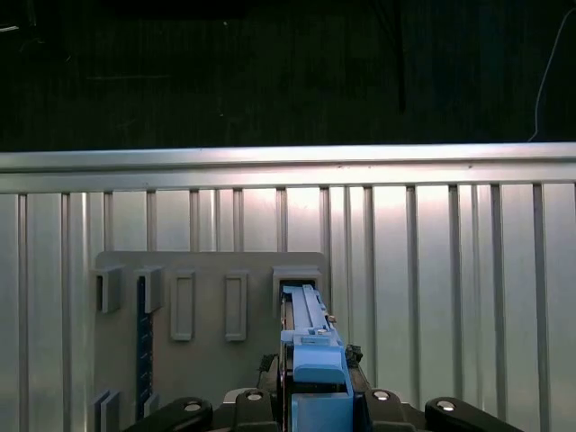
Query: Are the camera and the spot at pixel [517, 193] less than 19 cm apart? (Y/N)
Result: N
Query: Please tell me the depth of the spot at pixel [491, 406] as seen from the camera. (Unit: cm) Answer in a sentence.
Result: Relative to the camera, the spot at pixel [491, 406] sits at a depth of 32.5 cm.
Query: Is the fixture located at [211, 275] more distant from the camera than 40 cm? (Y/N)
Result: N
Query: Give me the depth of the disk located at [310, 346]. (Unit: cm) Answer in a sentence.
Result: The scene depth at the disk located at [310, 346] is 14.4 cm.
Query: I'm checking: the spot at pixel [254, 17] further than 60 cm from the camera? (Y/N)
Result: Y
